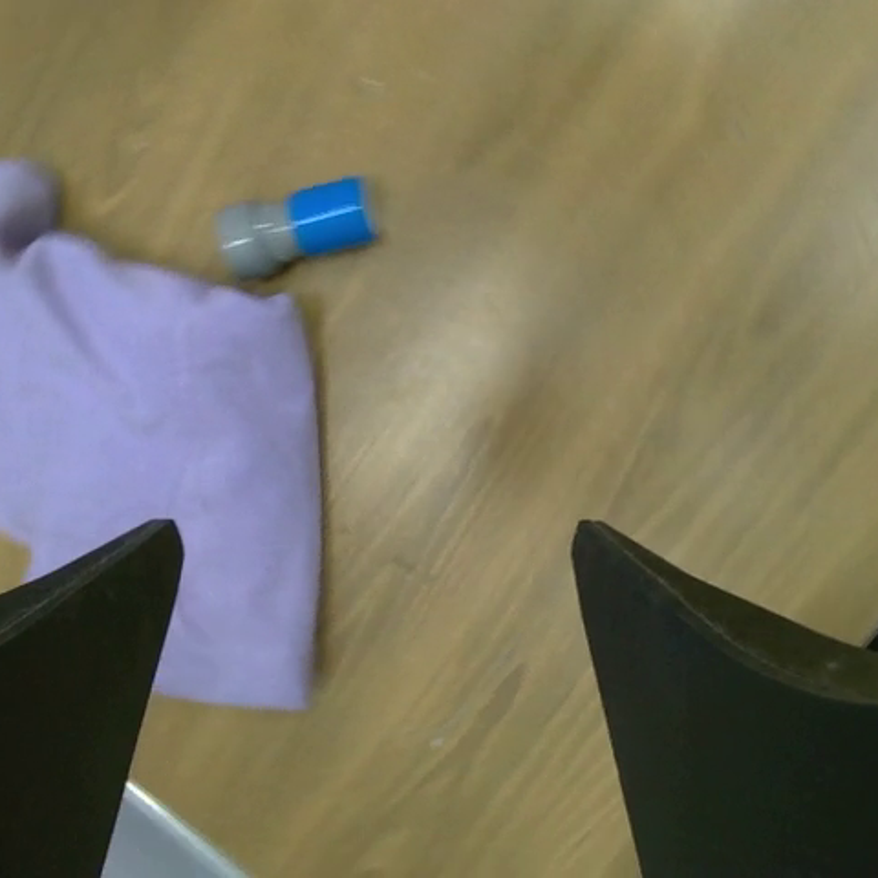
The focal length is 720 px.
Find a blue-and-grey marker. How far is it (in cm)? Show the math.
Pixel: (324, 218)
Endpoints: (222, 248), (371, 210)
Size in the image = √((371 - 222)² + (248 - 210)²) = 154 px
Real size ≈ 6.5 cm
Depth = focal length · real size / size in the image = 720 · 6.5 / 154 = 30.4 cm
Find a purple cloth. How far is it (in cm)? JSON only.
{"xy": [130, 394], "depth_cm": 31.2}
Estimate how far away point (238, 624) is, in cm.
32.2
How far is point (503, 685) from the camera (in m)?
0.328
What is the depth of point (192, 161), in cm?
33.2
